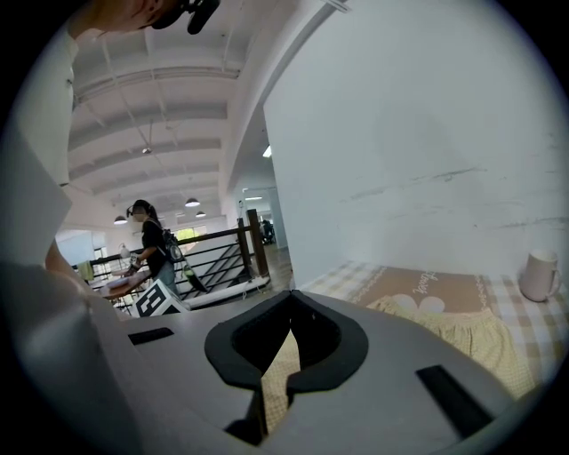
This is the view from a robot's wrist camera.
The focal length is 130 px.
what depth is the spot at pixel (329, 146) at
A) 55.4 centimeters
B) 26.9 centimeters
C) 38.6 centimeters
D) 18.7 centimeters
A
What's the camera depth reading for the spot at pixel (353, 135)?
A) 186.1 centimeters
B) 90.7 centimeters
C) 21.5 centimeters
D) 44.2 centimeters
D
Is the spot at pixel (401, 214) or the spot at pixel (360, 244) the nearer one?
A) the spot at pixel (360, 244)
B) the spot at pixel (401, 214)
B
